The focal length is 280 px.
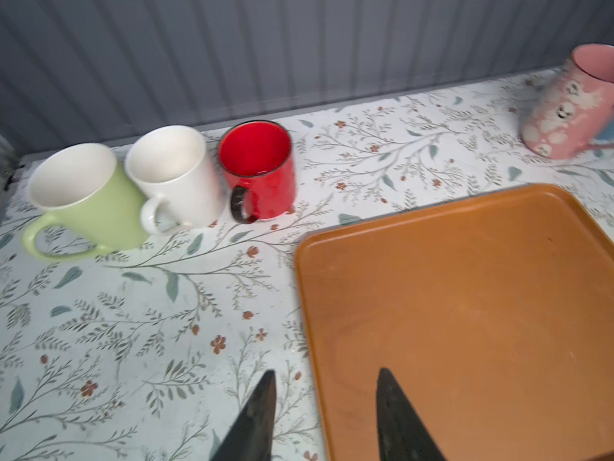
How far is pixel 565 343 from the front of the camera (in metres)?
0.27

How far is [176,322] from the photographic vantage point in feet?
1.05

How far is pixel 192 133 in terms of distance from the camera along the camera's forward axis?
31.9 cm

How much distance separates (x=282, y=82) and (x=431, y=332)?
0.43 meters

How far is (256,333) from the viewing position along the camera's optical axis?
0.31 m

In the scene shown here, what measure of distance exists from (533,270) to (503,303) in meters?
0.06

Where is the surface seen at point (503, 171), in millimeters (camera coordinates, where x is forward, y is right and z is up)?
(392, 293, 82)

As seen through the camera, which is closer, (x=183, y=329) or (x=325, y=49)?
(x=183, y=329)

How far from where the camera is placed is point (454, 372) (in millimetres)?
268

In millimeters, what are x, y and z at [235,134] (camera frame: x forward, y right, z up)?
(344, -85, 109)

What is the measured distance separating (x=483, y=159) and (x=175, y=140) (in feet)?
1.40

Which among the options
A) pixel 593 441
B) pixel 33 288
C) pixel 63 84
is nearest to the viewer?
pixel 593 441

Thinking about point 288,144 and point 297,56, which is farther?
point 297,56

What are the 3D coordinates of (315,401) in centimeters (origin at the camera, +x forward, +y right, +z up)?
(26.9, 1.0, -15.3)

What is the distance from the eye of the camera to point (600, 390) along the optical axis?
0.818 feet

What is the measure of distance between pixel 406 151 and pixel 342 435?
35.9 centimetres

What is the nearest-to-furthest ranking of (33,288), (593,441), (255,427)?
(255,427)
(593,441)
(33,288)

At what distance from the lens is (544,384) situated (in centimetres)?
25.6

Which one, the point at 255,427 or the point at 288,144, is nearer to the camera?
the point at 255,427

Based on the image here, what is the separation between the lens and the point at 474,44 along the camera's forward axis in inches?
18.83

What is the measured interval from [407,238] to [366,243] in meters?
0.05

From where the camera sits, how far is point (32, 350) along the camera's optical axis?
1.044 ft

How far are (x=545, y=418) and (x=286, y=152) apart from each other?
1.201 ft
